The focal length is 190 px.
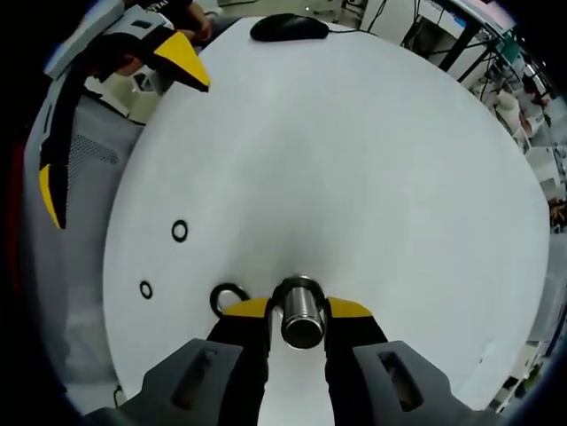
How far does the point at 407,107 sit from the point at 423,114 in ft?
0.08

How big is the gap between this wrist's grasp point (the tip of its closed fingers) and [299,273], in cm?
2.3

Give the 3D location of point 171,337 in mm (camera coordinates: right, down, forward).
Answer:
(-117, 119, 130)

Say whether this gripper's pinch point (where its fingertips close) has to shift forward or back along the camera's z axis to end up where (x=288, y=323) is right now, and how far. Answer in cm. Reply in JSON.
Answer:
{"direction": "back", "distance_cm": 5.2}

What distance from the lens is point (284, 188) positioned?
5.71 inches

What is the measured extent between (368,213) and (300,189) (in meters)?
0.06

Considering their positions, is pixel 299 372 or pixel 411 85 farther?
pixel 411 85

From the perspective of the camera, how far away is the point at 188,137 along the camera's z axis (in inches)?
6.05

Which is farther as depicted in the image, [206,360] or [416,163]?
[416,163]

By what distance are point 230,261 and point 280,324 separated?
2.51 inches

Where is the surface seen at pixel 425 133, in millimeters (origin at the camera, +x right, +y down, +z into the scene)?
(149, -91, 151)

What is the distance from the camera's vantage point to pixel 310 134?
0.494ft

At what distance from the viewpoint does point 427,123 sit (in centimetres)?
15.3

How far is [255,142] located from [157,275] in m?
0.15

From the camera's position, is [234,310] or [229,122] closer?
[234,310]

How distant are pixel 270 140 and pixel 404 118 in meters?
0.14

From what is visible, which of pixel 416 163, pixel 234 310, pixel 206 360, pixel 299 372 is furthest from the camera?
pixel 416 163

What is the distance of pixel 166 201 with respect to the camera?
0.479 feet

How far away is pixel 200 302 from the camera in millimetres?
135

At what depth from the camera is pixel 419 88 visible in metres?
0.16

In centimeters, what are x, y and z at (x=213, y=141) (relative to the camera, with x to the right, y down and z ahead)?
(-7.0, -6.9, 15.2)

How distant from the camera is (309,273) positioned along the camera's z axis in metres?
0.14

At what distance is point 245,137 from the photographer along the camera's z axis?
15.2 cm

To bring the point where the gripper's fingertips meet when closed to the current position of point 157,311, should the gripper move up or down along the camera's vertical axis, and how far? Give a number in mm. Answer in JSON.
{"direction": "down", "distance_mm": 30}

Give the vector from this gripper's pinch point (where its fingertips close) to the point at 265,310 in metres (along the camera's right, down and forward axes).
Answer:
(-0.017, -0.013, -0.036)

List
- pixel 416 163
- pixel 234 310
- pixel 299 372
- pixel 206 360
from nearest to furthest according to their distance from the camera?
1. pixel 206 360
2. pixel 234 310
3. pixel 299 372
4. pixel 416 163

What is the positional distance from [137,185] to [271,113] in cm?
15.7
